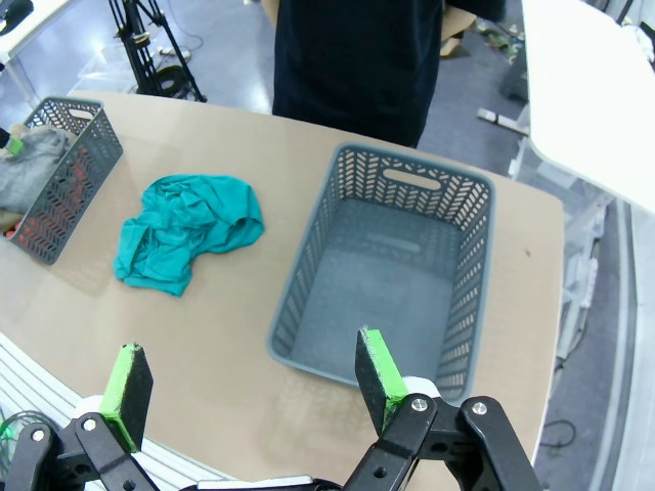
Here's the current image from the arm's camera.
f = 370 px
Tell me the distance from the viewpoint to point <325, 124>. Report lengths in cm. 72.3 cm.
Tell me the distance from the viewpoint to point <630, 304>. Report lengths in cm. 132.9 cm.
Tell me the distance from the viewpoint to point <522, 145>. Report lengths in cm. 160.7 cm.
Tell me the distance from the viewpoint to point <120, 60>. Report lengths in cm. 199.6 cm.
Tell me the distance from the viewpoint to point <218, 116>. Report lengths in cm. 67.1 cm.
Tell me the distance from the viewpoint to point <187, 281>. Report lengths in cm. 52.7 cm.
